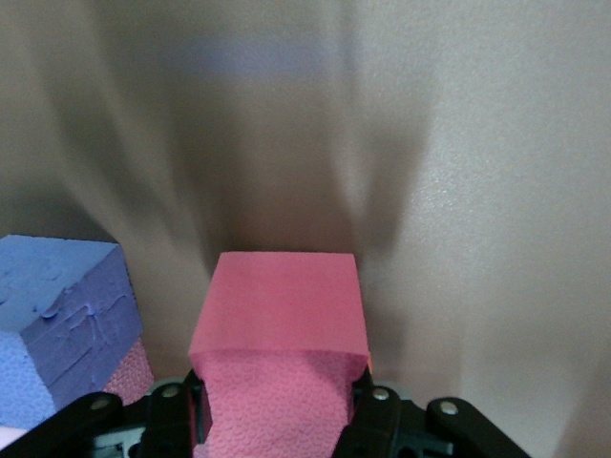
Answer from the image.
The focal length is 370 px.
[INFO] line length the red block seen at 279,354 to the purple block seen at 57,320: 3.6 inches
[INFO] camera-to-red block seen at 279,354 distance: 4.8 inches
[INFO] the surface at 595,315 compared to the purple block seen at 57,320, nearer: the purple block seen at 57,320
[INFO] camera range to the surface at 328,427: 5.4 inches
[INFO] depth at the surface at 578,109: 5.0 inches
